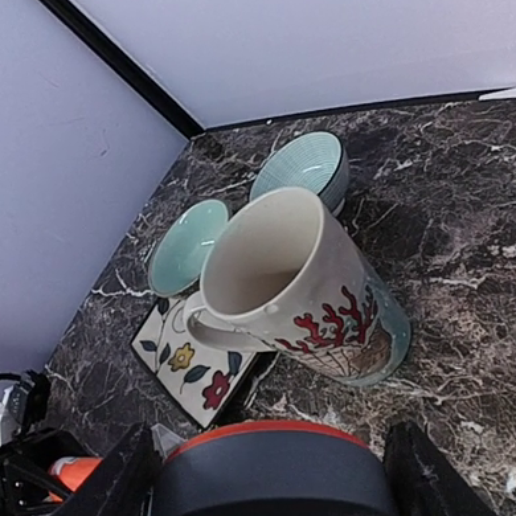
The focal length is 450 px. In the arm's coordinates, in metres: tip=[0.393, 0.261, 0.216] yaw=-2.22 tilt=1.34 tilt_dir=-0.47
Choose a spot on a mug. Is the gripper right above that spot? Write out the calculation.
Mug: pixel (277, 269)
Where the gripper would land: (273, 447)
Gap right in the picture ≈ -0.082 m
Gap up in the picture ≈ 0.178 m
Picture right, in the arm's axes = (cos(yaw), sin(yaw)) = (cos(-2.22), sin(-2.22)) = (-0.605, -0.797)
Picture up, in the arm's axes = (-sin(yaw), cos(yaw)) = (0.797, -0.605)
Move = gap right × picture right + gap up × picture up = -0.082 × (-0.605, -0.797) + 0.178 × (0.797, -0.605) = (0.191, -0.042) m
Target = tip + move = (0.393, 0.261) + (0.191, -0.042) = (0.584, 0.219) m
Distance to move = √(0.191² + (-0.042)²) = 0.196 m
Lined up (within 0.02 m)? 0.196 ≥ 0.02, so no
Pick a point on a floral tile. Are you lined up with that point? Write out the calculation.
Floral tile: pixel (200, 375)
Where the gripper would land: (273, 447)
Gap right in the picture ≈ -0.238 m
Gap up in the picture ≈ 0.176 m
Picture right, in the arm's axes = (cos(yaw), sin(yaw)) = (cos(-2.22), sin(-2.22)) = (-0.605, -0.797)
Picture up, in the arm's axes = (-sin(yaw), cos(yaw)) = (0.797, -0.605)
Move = gap right × picture right + gap up × picture up = -0.238 × (-0.605, -0.797) + 0.176 × (0.797, -0.605) = (0.284, 0.083) m
Target = tip + move = (0.393, 0.261) + (0.284, 0.083) = (0.677, 0.344) m
Distance to move = √(0.284² + 0.083²) = 0.296 m
Lined up (within 0.02 m)? 0.296 ≥ 0.02, so no
